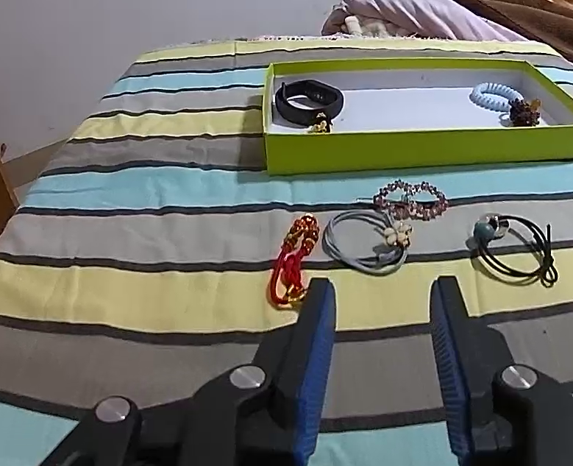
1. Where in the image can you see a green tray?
(432, 150)
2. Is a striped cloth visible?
yes
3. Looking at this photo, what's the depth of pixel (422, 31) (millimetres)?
718 millimeters
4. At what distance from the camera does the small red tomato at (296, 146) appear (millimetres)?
The camera can't see the small red tomato from here.
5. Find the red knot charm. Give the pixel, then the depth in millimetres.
(293, 260), 260 millimeters
